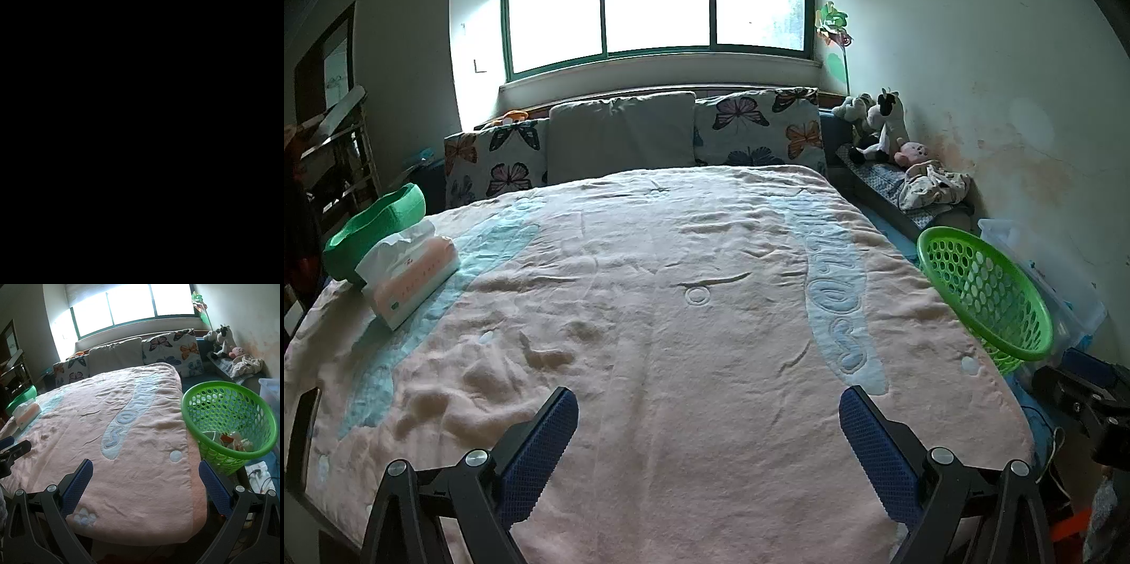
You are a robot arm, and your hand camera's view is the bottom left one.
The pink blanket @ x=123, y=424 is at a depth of 0.313m.
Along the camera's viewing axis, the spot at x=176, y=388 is 0.398m out.
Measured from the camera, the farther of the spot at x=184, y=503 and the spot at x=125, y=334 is the spot at x=125, y=334.
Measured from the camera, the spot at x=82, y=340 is 1.746m away.
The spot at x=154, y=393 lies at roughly 0.392m from the camera.
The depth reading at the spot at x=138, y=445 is 0.254m.
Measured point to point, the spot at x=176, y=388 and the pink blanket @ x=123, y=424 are 0.211m apart.
